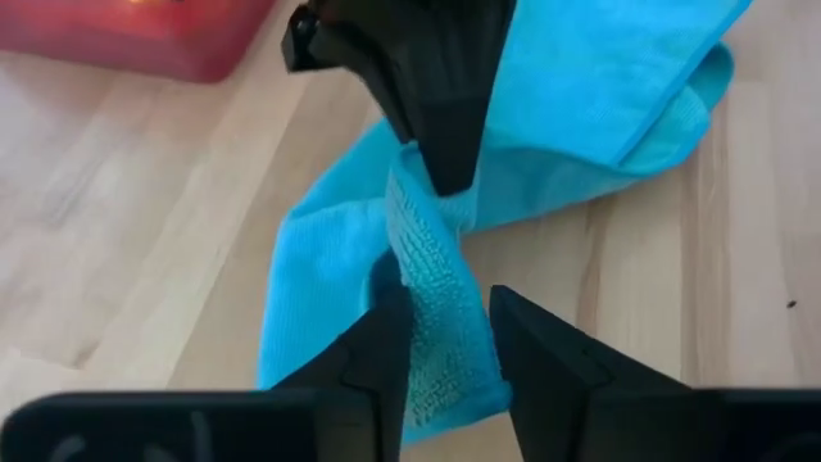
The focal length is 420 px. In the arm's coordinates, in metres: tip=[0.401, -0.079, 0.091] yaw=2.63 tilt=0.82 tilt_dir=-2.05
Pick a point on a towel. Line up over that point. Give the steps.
Towel: at (441, 340)
Going straight down, the gripper lands at: (452, 307)
Offset right in the picture ~ -0.002 m
Offset up in the picture ~ -0.008 m
Picture right, in the arm's axes = (cos(yaw), sin(yaw)) = (cos(2.63), sin(2.63)) = (-0.872, 0.490)
Picture up, in the arm's axes = (-sin(yaw), cos(yaw)) = (-0.490, -0.872)
Move = offset right * picture right + offset up * picture up = -0.002 * (-0.872, 0.490) + (-0.008) * (-0.490, -0.872) = (0.006, 0.006) m
Goal = tip + move = (0.401, -0.079) + (0.006, 0.006) = (0.407, -0.073) m
Length of the move = sqrt(0.006**2 + 0.006**2) = 0.008 m
Lined up already (within 0.02 m)? 0.008 < 0.02, so yes
